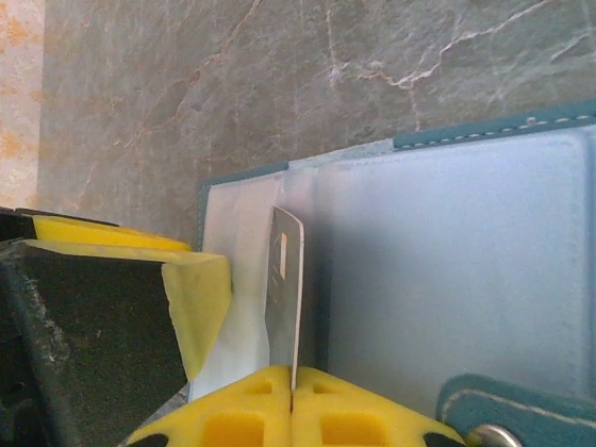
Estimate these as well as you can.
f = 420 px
Q1. Which is nearest the camera out of the spot at pixel x=413, y=46 and the spot at pixel x=139, y=153?
A1. The spot at pixel x=413, y=46

Q2. Which is nearest the camera out of the spot at pixel x=431, y=132 and the spot at pixel x=351, y=434?
A2. The spot at pixel x=351, y=434

Q3. Which is nearest the camera out of the spot at pixel x=84, y=182 and the spot at pixel x=406, y=260?
A3. The spot at pixel x=406, y=260

Q4. Q: distance between the spot at pixel x=431, y=132 and the spot at pixel x=351, y=434 (millimeters)?
A4. 65mm

